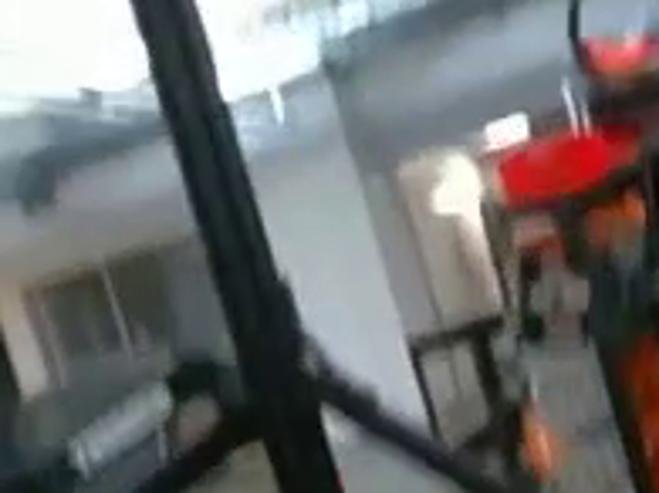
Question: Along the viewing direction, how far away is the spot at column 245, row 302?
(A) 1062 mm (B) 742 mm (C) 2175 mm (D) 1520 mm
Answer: B

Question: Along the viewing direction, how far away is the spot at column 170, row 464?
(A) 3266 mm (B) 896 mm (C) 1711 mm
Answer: B

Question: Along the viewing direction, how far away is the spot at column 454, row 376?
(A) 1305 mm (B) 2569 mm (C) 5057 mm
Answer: C

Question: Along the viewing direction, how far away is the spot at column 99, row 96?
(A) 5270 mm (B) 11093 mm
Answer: A

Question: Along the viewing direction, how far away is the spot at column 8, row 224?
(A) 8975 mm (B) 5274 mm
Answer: B

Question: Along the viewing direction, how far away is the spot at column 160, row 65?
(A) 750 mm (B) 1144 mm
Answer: A

